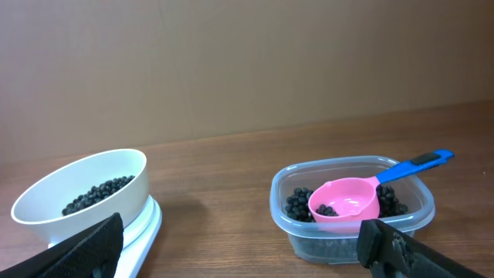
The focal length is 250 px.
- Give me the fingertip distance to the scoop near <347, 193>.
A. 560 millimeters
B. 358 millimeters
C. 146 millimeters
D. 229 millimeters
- D
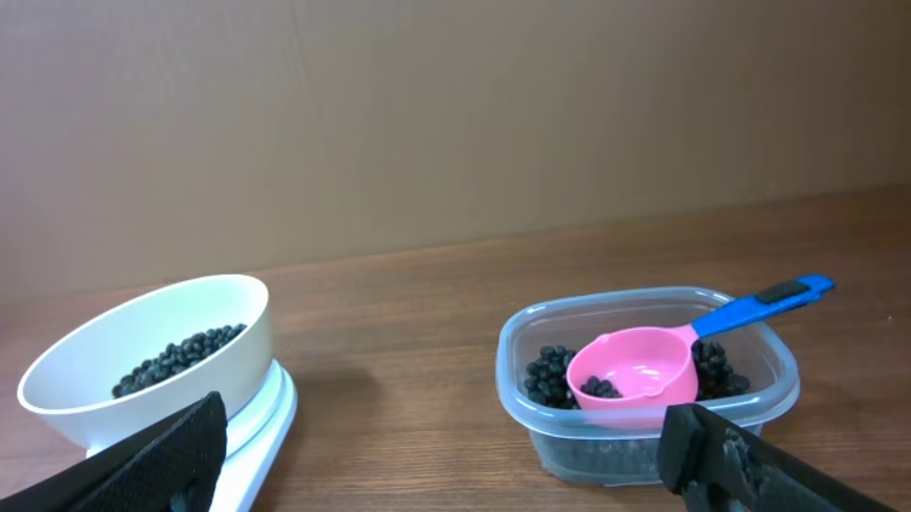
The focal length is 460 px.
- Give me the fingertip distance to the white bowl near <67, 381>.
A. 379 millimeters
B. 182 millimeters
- A
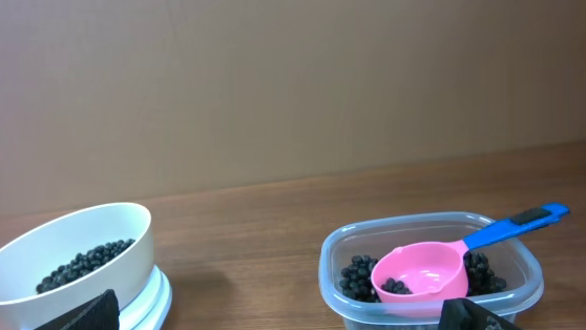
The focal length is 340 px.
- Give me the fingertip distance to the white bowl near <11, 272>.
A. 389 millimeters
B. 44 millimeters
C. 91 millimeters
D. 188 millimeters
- A
